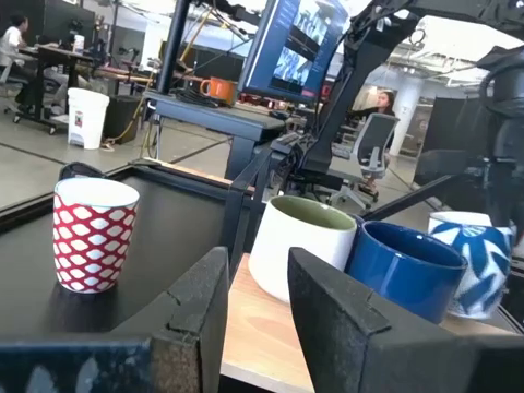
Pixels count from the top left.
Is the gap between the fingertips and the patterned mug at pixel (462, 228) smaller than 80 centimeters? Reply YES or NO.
YES
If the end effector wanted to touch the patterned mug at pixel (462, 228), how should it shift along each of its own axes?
right 24.5 centimeters, then down 10.5 centimeters, then forward 25.2 centimeters
